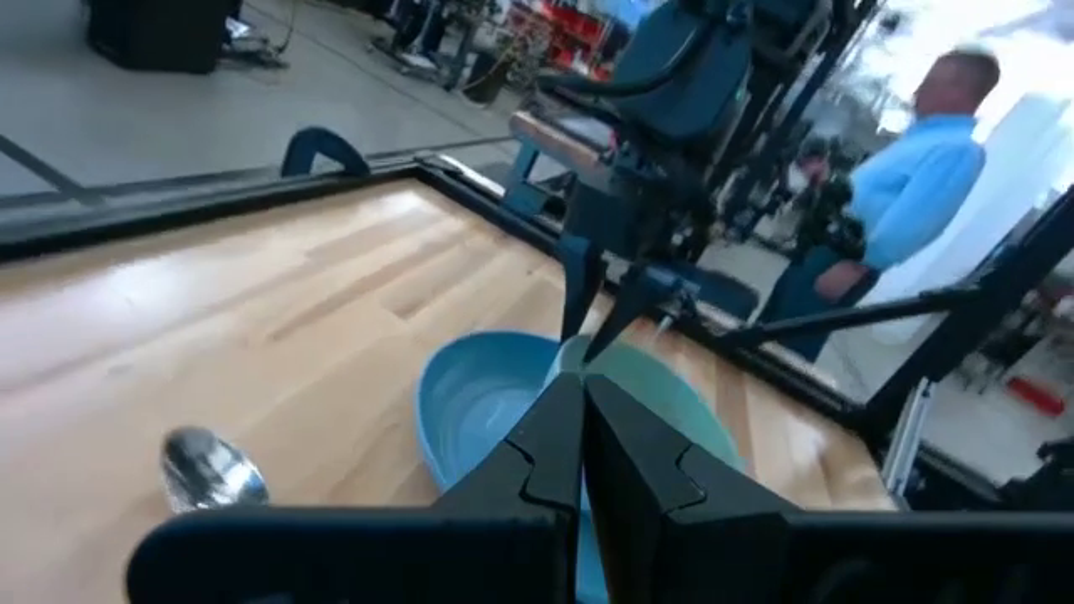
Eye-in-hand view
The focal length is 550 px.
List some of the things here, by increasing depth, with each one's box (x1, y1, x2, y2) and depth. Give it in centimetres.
metal spoon: [161, 426, 268, 513]; 26.2 cm
blue bowl: [416, 332, 738, 604]; 42.1 cm
black bin: [461, 50, 510, 106]; 460.2 cm

